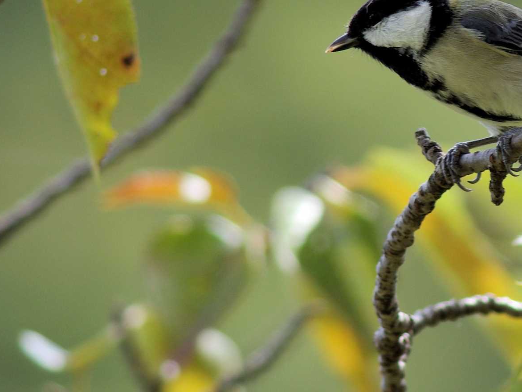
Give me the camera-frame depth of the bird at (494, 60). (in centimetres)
47.1 centimeters
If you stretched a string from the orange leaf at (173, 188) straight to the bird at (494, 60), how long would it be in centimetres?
12.4 centimeters
